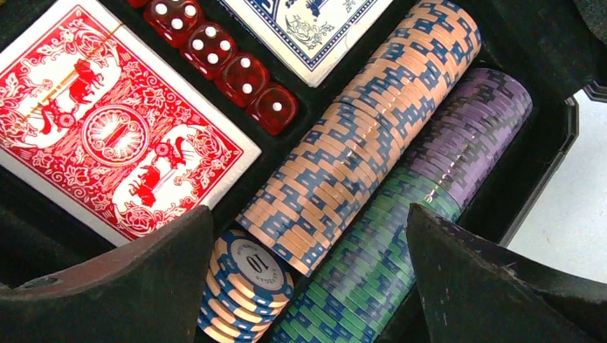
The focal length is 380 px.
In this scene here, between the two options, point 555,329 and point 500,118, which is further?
point 500,118

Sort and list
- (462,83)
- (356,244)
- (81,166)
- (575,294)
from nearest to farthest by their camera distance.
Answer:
1. (575,294)
2. (81,166)
3. (356,244)
4. (462,83)

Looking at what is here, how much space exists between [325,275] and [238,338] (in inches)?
1.74

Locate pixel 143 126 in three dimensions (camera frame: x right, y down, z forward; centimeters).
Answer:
(-6.0, -1.7, 14.2)

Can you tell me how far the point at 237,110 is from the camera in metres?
0.16

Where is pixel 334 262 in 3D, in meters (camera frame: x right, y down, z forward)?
(0.014, 0.040, 0.166)

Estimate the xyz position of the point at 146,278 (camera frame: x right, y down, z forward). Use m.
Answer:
(-0.037, 0.025, 0.089)

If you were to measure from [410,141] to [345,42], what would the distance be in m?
0.05

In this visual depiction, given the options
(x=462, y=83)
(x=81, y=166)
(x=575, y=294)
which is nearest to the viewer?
(x=575, y=294)

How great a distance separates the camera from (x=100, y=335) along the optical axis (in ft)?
0.23

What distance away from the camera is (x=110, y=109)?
0.14 m

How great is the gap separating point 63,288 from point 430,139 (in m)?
0.16

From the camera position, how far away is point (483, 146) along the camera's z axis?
175 mm

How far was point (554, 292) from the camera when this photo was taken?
0.203 feet

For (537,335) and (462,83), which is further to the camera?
(462,83)

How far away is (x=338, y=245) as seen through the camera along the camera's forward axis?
0.556 ft

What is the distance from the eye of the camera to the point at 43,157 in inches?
5.19

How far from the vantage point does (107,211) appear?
5.51 inches

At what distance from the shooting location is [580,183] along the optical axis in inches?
10.48

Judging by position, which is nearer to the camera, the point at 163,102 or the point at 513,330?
the point at 513,330

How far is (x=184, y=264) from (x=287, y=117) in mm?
77

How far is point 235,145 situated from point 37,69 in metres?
0.07

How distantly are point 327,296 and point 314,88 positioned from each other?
90 millimetres
